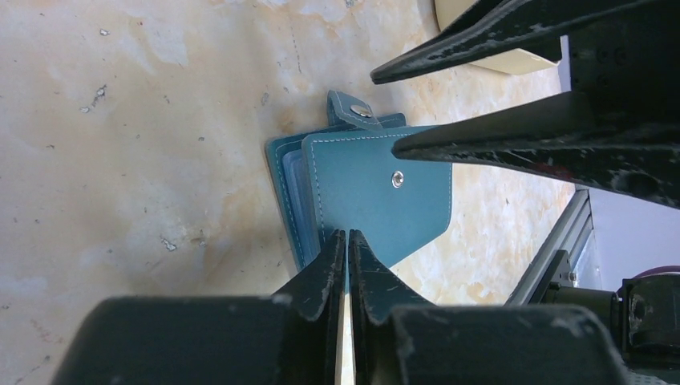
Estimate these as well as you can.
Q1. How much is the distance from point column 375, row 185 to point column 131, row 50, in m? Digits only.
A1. 0.108

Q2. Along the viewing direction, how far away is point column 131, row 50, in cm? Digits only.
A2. 11.4

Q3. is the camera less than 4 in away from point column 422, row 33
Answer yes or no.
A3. No

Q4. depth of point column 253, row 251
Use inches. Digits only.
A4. 5.6

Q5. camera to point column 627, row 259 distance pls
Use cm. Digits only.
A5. 59.8

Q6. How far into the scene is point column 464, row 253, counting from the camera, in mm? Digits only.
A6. 272

